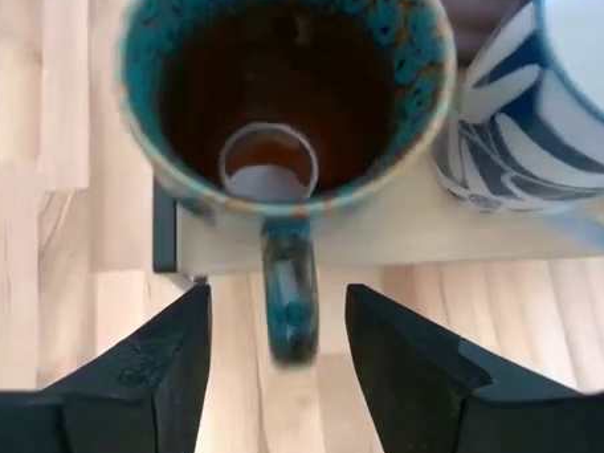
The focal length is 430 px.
What do the fingertips have to move, sideways, up/down and forward/back, to reach the white mug at pixel (559, 139)? No need to be exact.
=> 94 millimeters to the right / 33 millimeters up / 46 millimeters forward
